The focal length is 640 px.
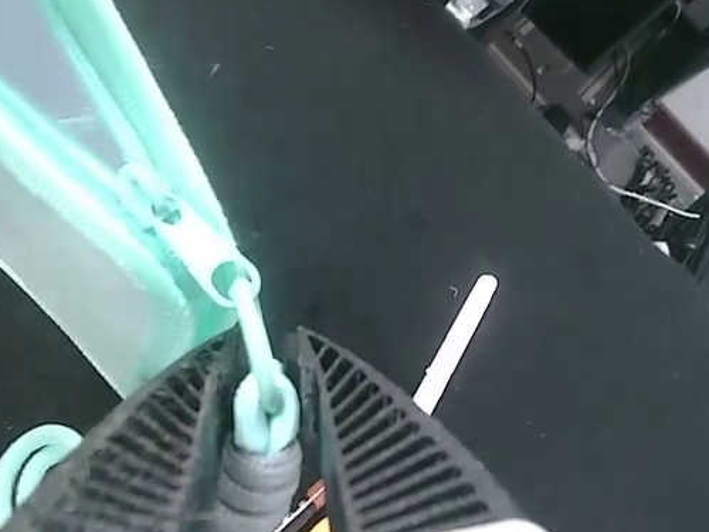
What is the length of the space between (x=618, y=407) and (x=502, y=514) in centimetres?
37.1

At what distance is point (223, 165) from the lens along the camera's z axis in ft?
1.200

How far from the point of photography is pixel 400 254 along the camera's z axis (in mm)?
394

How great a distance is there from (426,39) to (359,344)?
0.793 ft

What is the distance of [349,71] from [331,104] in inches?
1.29

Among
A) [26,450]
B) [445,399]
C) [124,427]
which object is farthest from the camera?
[445,399]

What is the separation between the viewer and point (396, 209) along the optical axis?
405 millimetres

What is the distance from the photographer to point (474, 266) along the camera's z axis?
1.360 ft

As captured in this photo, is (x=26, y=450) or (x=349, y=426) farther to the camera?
(x=26, y=450)

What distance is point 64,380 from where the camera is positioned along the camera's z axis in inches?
11.29

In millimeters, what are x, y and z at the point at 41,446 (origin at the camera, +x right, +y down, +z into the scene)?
(-135, 78, 273)

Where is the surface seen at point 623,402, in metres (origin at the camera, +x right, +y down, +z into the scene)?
(0.171, 0.087, 0.423)

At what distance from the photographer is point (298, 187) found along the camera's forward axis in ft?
1.249

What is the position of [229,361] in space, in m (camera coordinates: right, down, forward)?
(-0.023, 0.017, 0.117)

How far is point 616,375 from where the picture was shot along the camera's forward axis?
0.429 meters

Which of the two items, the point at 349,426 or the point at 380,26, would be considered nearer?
the point at 349,426

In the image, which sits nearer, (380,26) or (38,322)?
(38,322)

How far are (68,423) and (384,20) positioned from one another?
0.338m

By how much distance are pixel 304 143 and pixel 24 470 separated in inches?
9.14

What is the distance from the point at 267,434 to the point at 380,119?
33.5 cm

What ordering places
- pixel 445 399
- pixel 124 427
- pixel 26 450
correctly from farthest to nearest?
pixel 445 399 > pixel 26 450 > pixel 124 427

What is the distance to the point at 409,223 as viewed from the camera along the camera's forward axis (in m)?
0.405

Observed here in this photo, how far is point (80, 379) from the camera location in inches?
11.39
